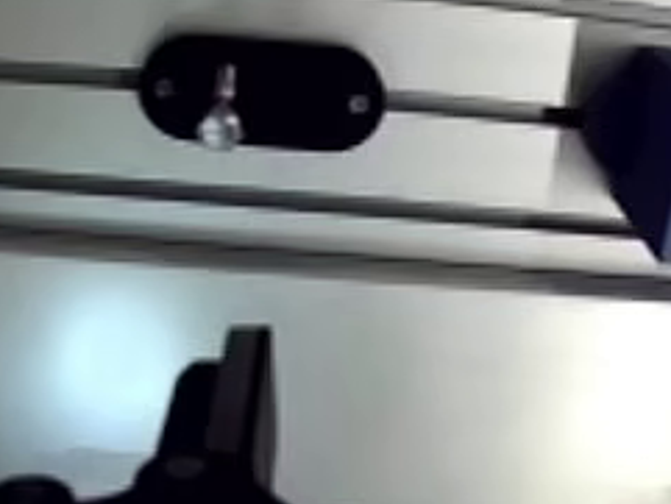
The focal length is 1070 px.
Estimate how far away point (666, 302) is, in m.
0.491
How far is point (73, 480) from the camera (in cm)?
51.0
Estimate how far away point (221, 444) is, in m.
0.132
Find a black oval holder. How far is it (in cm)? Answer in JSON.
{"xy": [313, 96], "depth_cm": 44.6}
